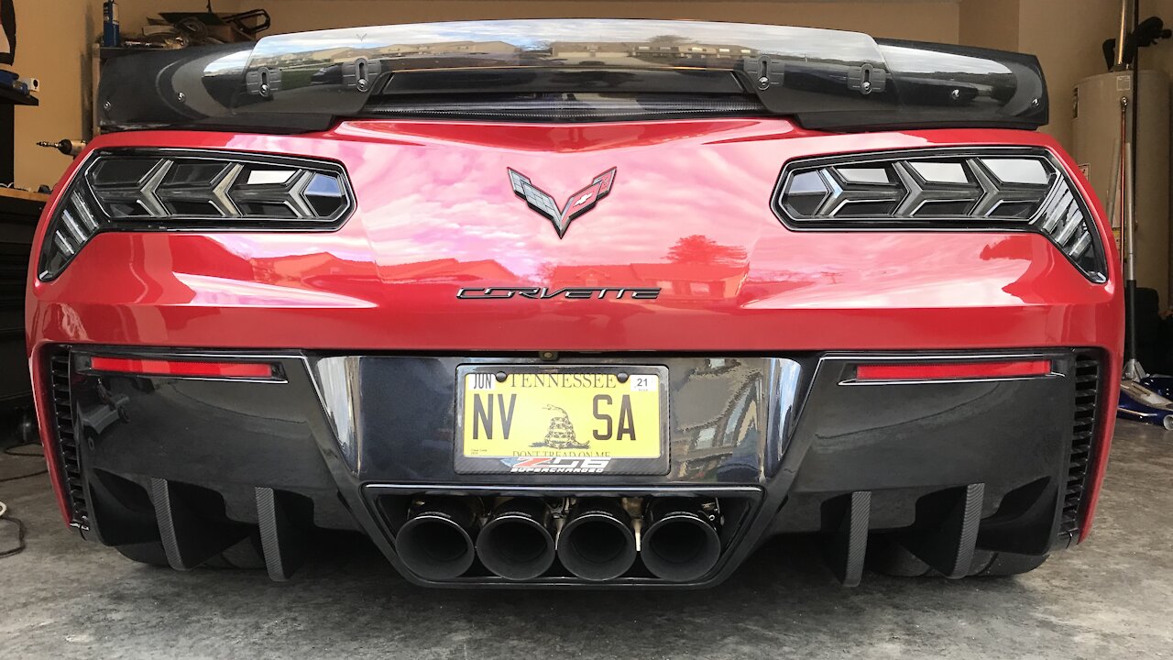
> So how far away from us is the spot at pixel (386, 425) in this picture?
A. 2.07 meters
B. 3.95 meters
A. 2.07 meters
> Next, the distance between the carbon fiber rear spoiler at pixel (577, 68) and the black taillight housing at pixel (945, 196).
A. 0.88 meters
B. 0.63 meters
B. 0.63 meters
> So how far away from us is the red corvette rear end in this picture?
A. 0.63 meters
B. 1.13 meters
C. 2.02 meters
C. 2.02 meters
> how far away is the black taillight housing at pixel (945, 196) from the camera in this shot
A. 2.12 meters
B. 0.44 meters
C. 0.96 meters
A. 2.12 meters
